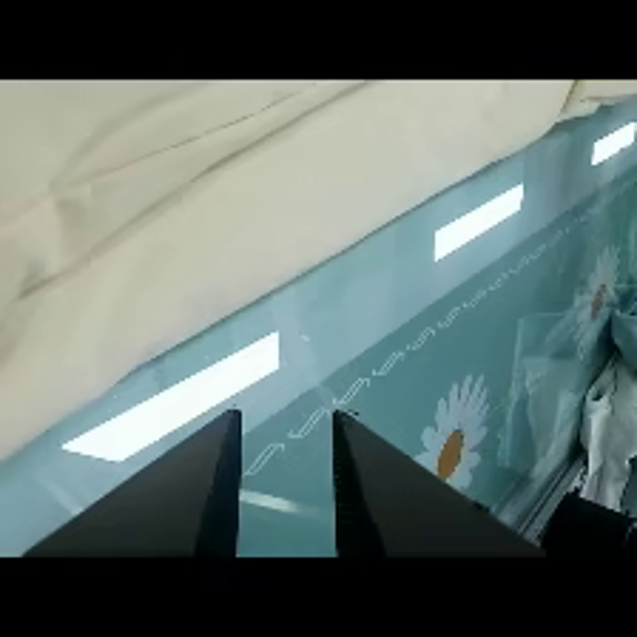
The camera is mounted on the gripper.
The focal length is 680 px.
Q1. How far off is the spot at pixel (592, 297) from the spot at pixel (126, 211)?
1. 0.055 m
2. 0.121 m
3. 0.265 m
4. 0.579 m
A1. 4

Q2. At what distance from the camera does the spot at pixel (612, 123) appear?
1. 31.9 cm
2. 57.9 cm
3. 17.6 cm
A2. 2

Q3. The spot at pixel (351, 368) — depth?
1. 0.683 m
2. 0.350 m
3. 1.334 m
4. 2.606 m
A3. 2

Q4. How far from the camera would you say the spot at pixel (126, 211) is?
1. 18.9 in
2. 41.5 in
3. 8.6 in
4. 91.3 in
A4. 3

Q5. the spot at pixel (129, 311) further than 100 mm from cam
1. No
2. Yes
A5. 2

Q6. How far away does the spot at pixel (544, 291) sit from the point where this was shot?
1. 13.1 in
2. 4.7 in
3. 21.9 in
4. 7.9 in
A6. 3

